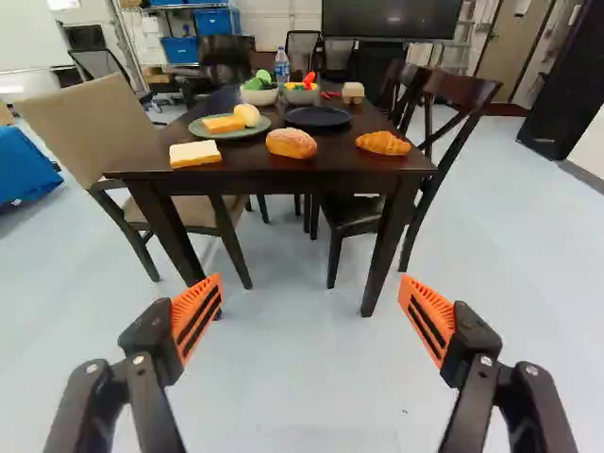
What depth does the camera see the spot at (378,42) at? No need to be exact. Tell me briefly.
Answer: Roughly 3.0 m from the viewpoint.
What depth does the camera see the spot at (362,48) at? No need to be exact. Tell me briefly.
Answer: Roughly 2.9 m from the viewpoint.
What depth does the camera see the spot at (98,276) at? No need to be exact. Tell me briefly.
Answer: Roughly 1.1 m from the viewpoint.
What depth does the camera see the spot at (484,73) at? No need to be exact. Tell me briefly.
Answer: Roughly 3.8 m from the viewpoint.
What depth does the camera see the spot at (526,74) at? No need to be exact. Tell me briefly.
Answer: Roughly 3.8 m from the viewpoint.
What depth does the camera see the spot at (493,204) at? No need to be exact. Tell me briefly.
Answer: Roughly 1.6 m from the viewpoint.
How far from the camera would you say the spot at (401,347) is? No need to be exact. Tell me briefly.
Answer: It's 0.9 m away.
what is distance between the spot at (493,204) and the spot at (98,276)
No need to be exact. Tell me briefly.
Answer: Estimated: 2.5 m.
